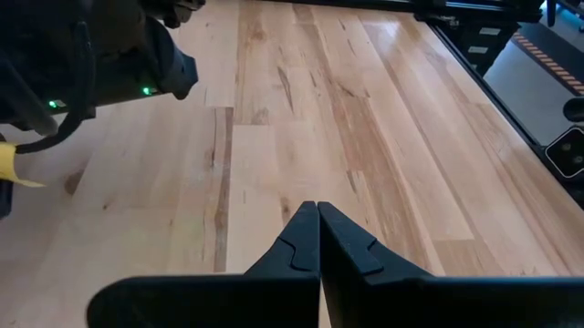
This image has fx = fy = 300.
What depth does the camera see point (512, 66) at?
around 225.0 centimeters
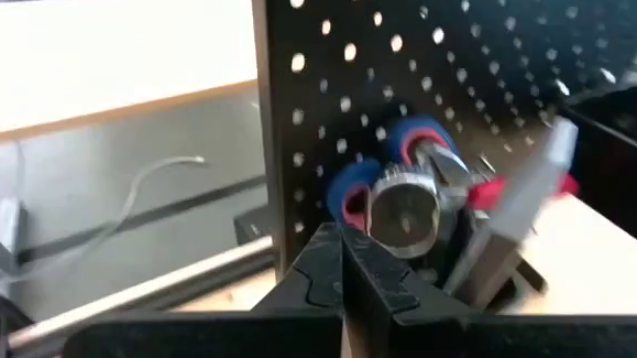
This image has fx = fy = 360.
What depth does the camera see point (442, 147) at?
around 20.2 centimeters
